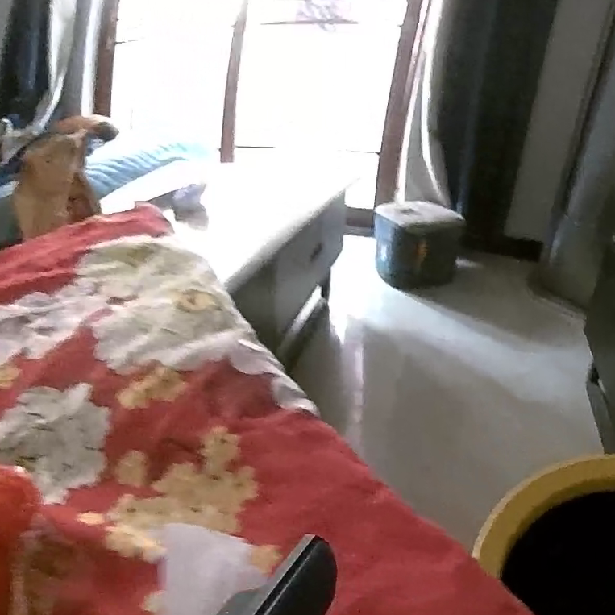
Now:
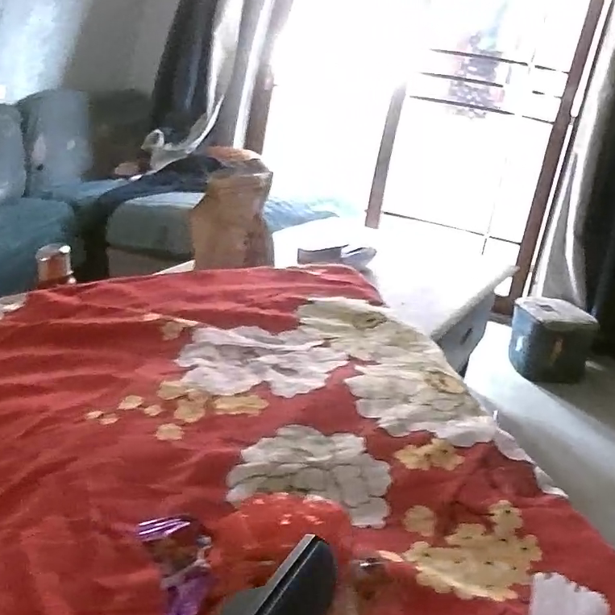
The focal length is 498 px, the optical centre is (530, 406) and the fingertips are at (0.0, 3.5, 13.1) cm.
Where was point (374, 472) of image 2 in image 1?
[94, 422]
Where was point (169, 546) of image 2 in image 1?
out of view
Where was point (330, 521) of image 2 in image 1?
[5, 490]
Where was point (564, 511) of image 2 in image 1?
[296, 428]
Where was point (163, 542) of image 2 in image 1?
out of view
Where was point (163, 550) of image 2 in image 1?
out of view
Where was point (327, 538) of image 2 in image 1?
out of view
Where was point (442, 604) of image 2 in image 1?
[129, 571]
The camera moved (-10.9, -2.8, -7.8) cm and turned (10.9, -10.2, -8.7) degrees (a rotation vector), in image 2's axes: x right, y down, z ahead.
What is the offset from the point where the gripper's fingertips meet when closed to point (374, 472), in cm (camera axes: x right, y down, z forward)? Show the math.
Match in image 1: (94, 422)
Lens distortion: too large to triangulate
Estimated depth ≈ 32.2 cm
Right of the camera ≈ -10.5 cm
Down from the camera ≈ 4.4 cm
Offset = (right, down, depth) - fingertips = (-10.5, 4.4, 32.2) - (0.0, 3.5, 13.1) = (-10.5, 0.9, 19.1) cm
Between the fingers? no
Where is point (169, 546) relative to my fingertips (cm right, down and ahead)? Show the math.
Match in image 1: out of view, so can't triangulate
Estimated depth ≈ 19.0 cm
Right of the camera ≈ -17.8 cm
Down from the camera ≈ 6.9 cm
Offset = (right, down, depth) - fingertips = (-17.8, 6.9, 19.0) - (0.0, 3.5, 13.1) = (-17.8, 3.4, 5.9) cm
Between the fingers? no
